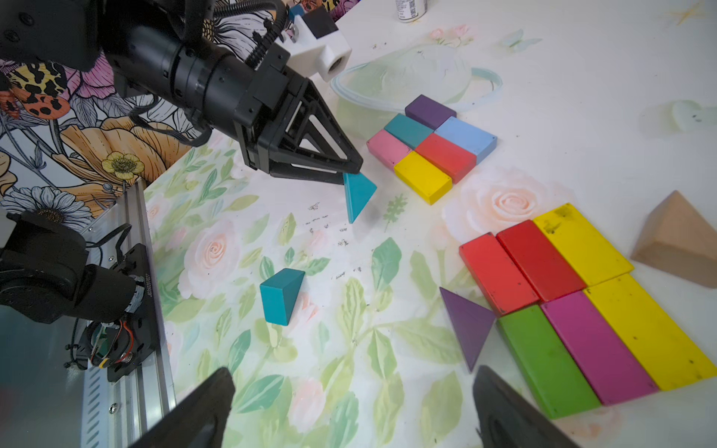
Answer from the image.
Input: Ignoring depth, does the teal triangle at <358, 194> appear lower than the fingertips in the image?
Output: No.
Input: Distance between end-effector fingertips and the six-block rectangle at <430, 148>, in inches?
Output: 9.6 inches.
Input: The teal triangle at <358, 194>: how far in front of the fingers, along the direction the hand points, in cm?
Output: 17.4 centimetres.
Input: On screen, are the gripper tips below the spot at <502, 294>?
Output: Yes.
